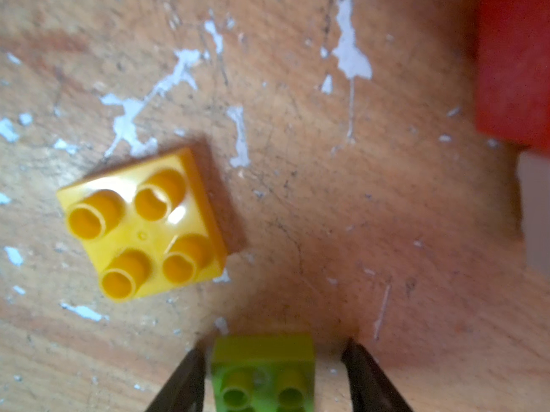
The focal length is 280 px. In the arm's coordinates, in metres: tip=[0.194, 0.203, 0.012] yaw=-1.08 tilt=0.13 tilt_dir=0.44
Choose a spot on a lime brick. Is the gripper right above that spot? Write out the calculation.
Lime brick: pixel (264, 391)
Spot straight below the gripper: (278, 362)
Error right in the picture ≈ -0.005 m
Error up in the picture ≈ -0.002 m
Picture right, in the arm's axes = (cos(yaw), sin(yaw)) = (cos(-1.08), sin(-1.08)) = (0.471, -0.882)
Picture up, in the arm's axes = (-sin(yaw), cos(yaw)) = (0.882, 0.471)
Move = error right · picture right + error up · picture up = -0.005 · (0.471, -0.882) + (-0.002) · (0.882, 0.471) = (-0.004, 0.003) m
New position = tip + move = (0.194, 0.203) + (-0.004, 0.003) = (0.190, 0.206) m
Length of the move = √((-0.004)² + 0.003²) = 0.005 m
Lined up (within 0.02 m)? 0.005 < 0.02, so yes
